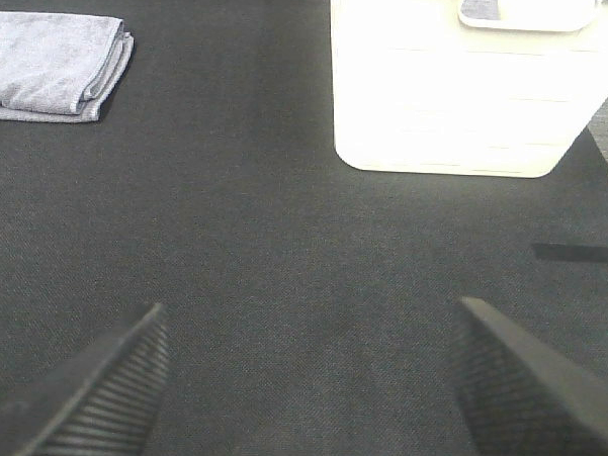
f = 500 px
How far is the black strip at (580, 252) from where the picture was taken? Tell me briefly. Roughly 17.3 inches.
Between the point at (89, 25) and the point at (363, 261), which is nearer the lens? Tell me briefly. Should be the point at (363, 261).
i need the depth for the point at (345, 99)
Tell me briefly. Approximately 16.8 inches.
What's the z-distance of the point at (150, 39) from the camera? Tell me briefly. Roughly 23.2 inches from the viewpoint.
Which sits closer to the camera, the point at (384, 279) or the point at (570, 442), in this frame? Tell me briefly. It's the point at (570, 442).
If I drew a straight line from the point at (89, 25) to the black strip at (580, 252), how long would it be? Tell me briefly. About 22.0 inches, straight-line.
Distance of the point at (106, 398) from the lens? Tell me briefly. Roughly 3.4 inches from the viewpoint.
